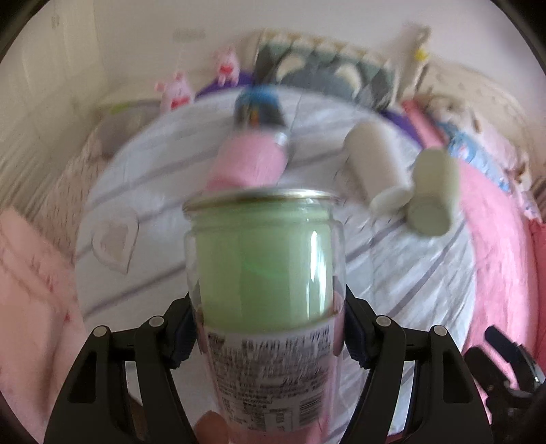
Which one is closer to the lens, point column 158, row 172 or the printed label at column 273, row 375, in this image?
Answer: the printed label at column 273, row 375
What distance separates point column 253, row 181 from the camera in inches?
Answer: 6.5 inches
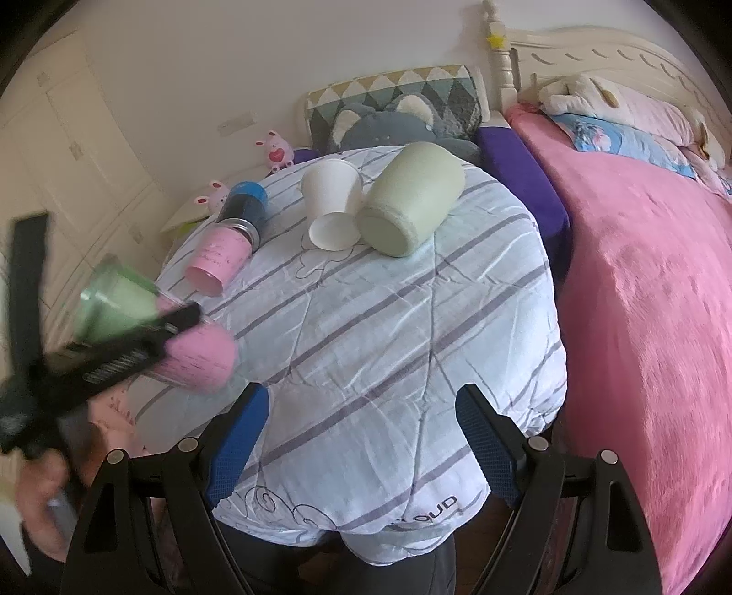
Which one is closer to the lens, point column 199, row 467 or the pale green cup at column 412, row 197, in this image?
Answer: point column 199, row 467
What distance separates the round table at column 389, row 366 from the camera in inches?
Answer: 7.5 inches
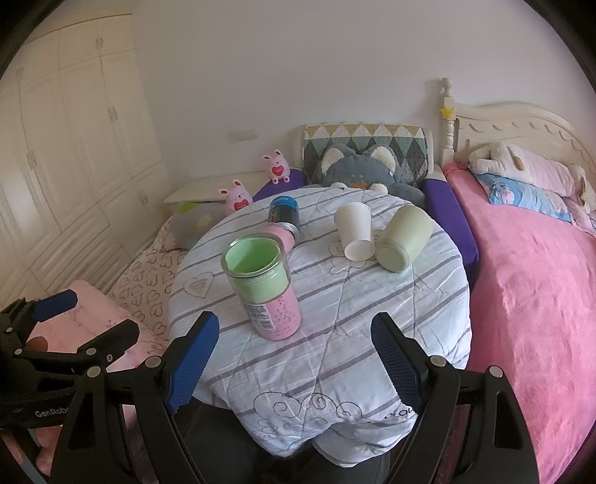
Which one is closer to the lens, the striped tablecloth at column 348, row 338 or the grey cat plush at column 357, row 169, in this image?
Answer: the striped tablecloth
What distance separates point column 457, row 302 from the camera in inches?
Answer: 10.9 inches
